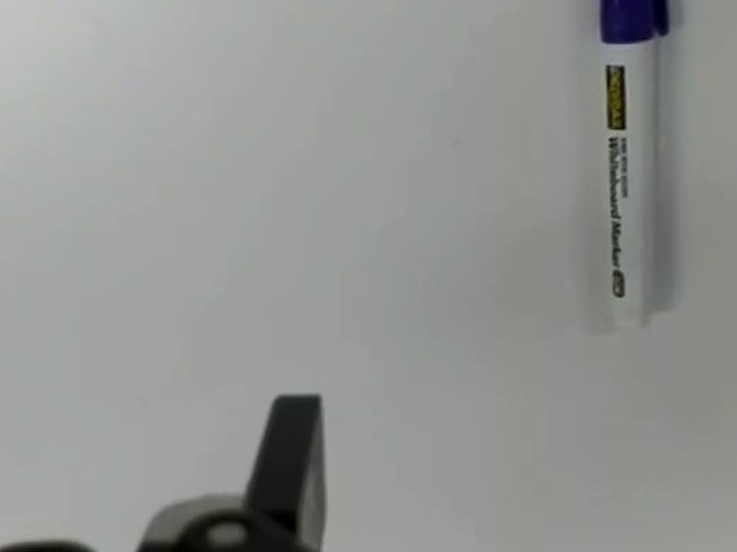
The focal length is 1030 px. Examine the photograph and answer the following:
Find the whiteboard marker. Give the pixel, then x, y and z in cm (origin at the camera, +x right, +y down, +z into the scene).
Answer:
(630, 117), at (7.9, -4.8, 31.0)

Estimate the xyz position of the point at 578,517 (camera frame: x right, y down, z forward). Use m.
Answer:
(0.080, 0.092, 0.388)

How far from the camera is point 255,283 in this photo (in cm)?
38.0

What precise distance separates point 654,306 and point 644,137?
64 mm

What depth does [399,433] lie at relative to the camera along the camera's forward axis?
39.2 cm

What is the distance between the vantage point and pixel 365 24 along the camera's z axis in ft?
1.093

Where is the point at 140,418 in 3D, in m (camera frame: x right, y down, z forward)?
(-0.091, 0.058, 0.418)

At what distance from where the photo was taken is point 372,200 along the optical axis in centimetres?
35.6

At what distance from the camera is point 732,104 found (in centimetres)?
31.6

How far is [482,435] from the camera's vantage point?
1.259 feet

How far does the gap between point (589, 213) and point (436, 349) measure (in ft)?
0.250

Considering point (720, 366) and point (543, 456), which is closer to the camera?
point (720, 366)

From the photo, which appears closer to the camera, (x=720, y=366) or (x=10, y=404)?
(x=720, y=366)

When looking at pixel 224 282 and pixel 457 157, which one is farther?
pixel 224 282

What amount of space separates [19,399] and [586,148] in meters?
0.252

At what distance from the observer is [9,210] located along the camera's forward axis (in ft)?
1.287

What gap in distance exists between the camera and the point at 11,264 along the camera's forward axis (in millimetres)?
402

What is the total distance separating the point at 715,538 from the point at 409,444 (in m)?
0.120
